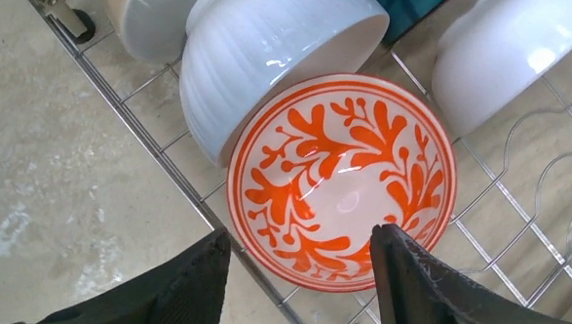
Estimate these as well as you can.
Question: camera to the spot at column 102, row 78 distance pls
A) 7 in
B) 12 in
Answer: B

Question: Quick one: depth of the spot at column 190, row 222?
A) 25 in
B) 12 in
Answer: B

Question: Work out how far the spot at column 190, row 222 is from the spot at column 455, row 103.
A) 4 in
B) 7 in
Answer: B

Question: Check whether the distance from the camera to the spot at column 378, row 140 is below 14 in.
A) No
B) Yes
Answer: B

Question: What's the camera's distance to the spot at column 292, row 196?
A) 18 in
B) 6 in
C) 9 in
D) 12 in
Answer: C

